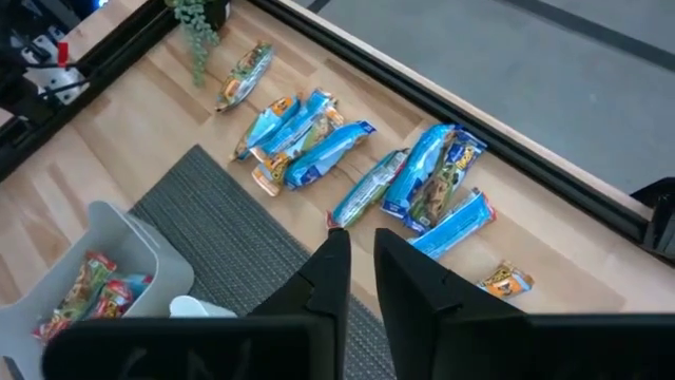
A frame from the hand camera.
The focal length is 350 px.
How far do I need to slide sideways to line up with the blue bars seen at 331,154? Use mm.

left by 16 mm

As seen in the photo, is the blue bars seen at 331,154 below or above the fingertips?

above

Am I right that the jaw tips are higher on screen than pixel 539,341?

yes

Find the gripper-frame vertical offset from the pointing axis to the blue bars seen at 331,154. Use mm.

down by 52 mm

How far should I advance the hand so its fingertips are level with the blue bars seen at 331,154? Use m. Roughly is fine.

0.31 m

